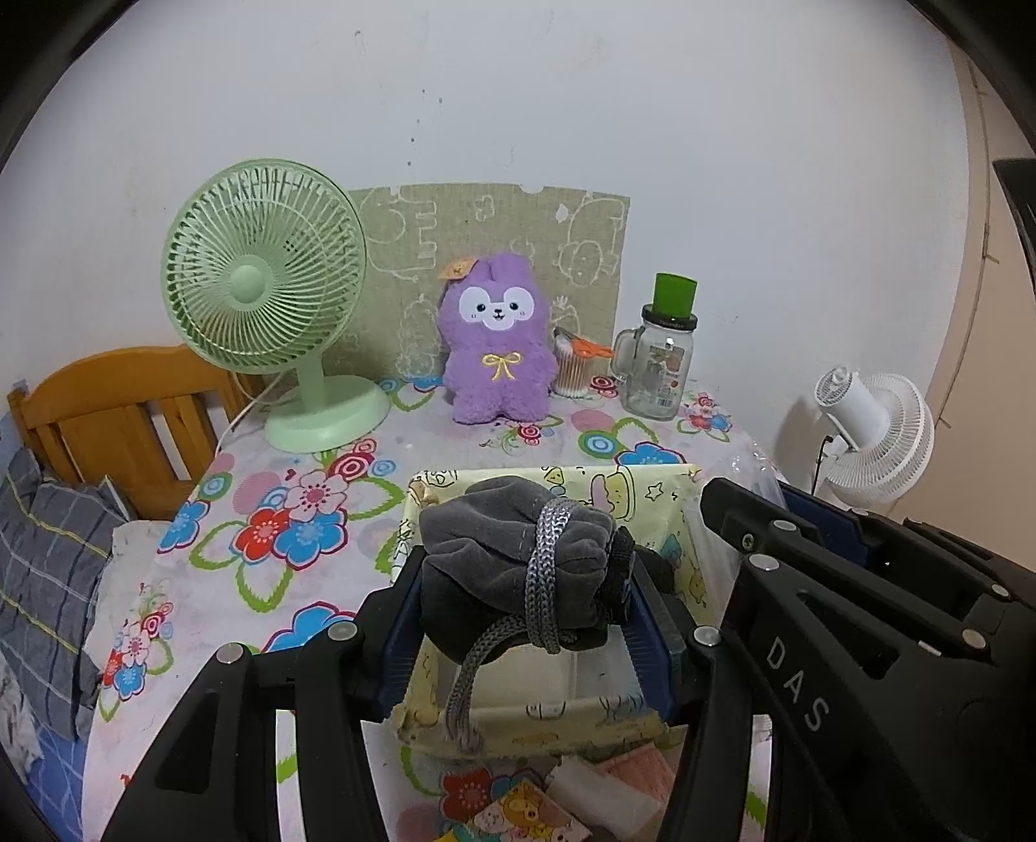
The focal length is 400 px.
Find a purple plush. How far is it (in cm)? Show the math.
Location: (502, 370)
Edge pixels: (447, 344), (545, 334)
Apparent size = sqrt((545 - 447)^2 + (344 - 334)^2) = 99 px
Actual size ≈ 12.0 cm
Depth = focal length * actual size / apparent size = 400 * 12.0 / 99 = 48.5 cm
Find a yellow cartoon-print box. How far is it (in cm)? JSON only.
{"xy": [645, 498], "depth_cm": 26.6}
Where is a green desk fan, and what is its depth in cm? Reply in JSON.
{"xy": [264, 264], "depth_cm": 25.8}
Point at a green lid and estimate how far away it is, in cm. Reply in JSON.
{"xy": [674, 291], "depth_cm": 42.1}
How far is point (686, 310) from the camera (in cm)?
43.2
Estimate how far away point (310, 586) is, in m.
0.275
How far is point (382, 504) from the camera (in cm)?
35.8
